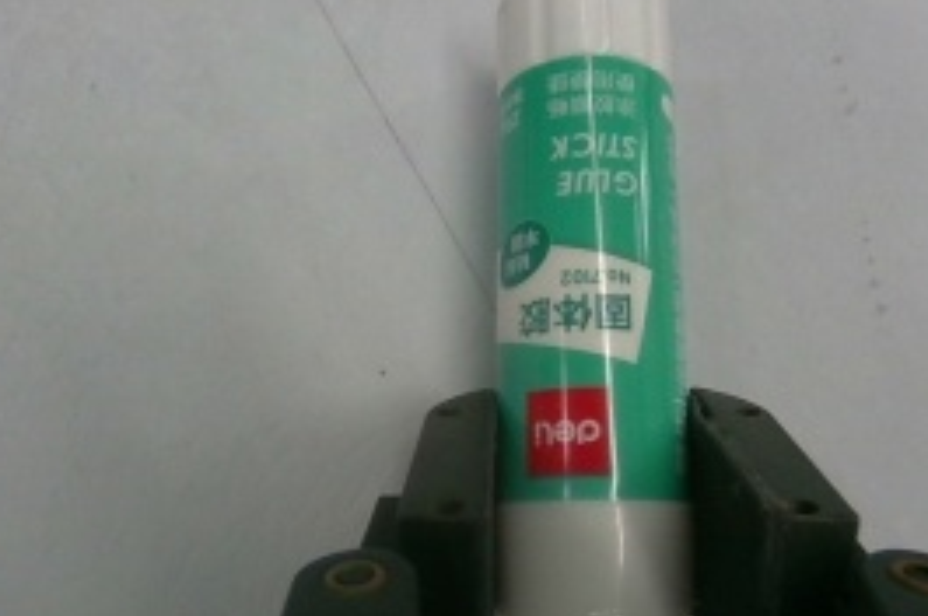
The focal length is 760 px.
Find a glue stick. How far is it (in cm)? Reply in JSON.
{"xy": [590, 372], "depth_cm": 8.0}
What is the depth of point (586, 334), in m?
0.080
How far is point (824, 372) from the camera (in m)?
0.121
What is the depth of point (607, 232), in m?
0.082
